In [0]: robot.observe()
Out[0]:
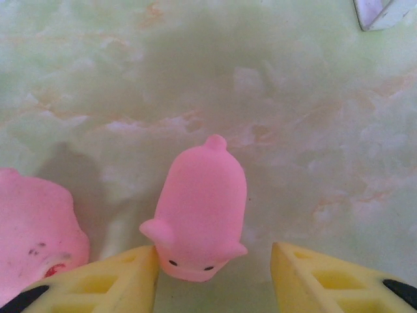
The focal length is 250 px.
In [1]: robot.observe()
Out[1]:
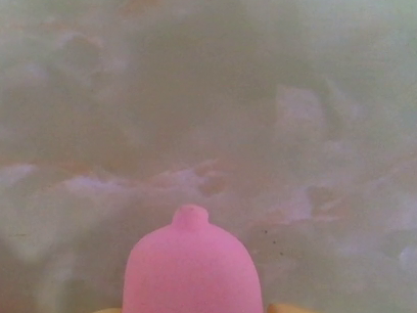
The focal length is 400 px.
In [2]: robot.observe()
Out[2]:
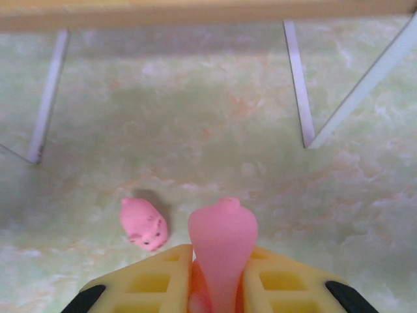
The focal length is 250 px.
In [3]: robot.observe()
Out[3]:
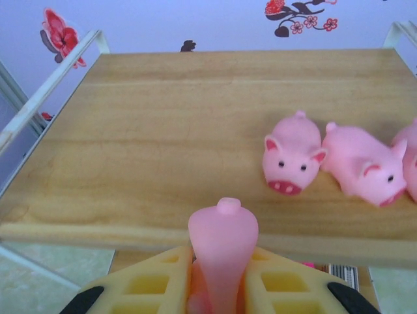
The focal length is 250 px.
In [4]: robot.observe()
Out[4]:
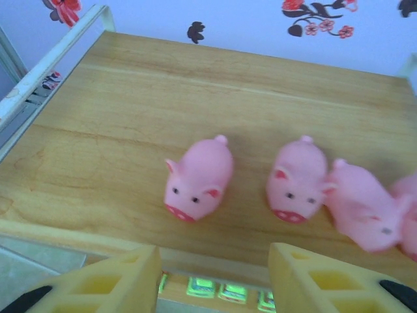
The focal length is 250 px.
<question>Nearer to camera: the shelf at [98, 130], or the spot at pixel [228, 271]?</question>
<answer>The spot at pixel [228, 271].</answer>
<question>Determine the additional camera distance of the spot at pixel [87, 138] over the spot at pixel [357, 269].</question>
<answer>10.0 cm.</answer>
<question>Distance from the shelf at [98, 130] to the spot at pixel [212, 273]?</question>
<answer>12.0 cm.</answer>
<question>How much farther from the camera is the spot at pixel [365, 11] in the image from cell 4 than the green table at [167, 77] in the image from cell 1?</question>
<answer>26.3 cm.</answer>
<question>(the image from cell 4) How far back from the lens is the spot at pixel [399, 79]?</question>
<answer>23.0 cm.</answer>
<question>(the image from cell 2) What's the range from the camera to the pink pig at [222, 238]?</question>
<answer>7.4 cm.</answer>
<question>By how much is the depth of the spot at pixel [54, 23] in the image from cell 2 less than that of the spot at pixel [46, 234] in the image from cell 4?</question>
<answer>2.3 cm.</answer>
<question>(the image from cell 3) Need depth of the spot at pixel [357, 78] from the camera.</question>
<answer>21.1 cm.</answer>
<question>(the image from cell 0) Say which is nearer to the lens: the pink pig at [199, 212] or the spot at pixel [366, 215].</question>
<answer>The pink pig at [199, 212].</answer>
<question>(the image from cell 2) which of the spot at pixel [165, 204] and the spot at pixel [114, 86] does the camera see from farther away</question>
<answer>The spot at pixel [114, 86].</answer>
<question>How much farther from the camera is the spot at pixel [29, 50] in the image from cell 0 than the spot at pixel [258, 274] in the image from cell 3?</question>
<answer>4.7 cm.</answer>
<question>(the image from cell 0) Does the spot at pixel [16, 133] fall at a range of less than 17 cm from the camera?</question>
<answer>Yes.</answer>
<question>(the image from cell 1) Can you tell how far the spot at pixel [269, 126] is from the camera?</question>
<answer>11.0 cm.</answer>
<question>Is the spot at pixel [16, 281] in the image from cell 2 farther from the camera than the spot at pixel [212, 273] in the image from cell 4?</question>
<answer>Yes.</answer>
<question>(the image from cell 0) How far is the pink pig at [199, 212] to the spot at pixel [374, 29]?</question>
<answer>11.8 cm.</answer>
